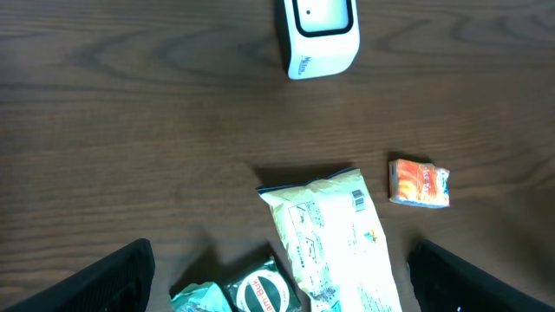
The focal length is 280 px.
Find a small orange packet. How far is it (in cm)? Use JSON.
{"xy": [419, 189], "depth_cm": 34.2}
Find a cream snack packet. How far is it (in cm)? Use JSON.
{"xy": [330, 232], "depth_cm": 29.3}
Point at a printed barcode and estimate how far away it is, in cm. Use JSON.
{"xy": [357, 194], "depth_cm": 31.3}
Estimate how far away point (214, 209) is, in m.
0.328
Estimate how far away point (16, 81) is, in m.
0.318
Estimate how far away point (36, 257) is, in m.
0.288
